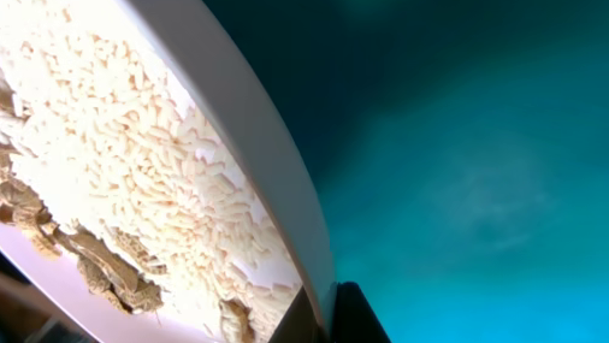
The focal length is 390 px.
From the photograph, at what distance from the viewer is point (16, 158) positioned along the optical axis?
14.2cm

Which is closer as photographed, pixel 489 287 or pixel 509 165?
pixel 509 165

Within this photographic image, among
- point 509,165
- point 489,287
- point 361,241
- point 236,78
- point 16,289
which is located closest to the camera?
point 236,78

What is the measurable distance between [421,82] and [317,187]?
0.232ft

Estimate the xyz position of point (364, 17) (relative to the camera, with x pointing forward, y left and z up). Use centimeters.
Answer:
(11.4, -1.8, 4.6)

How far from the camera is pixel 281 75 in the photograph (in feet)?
0.471

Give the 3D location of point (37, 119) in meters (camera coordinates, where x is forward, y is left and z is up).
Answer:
(0.128, 0.084, 0.016)

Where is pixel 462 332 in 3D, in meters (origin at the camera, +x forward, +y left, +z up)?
(0.185, -0.076, -0.078)

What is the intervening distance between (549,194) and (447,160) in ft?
0.109

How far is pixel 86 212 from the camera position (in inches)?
5.65

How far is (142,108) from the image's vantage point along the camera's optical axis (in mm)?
107

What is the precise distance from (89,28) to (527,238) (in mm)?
148

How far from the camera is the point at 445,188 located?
0.137 metres

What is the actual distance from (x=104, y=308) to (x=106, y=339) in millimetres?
12

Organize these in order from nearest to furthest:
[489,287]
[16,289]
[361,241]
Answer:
1. [489,287]
2. [361,241]
3. [16,289]

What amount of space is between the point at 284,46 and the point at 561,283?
0.132 metres

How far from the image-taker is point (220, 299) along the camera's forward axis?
5.24 inches

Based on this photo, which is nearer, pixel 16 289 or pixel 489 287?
pixel 489 287

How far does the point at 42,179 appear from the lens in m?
0.144

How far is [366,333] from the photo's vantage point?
67 mm

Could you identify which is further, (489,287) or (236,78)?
(489,287)

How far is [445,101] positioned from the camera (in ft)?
0.384
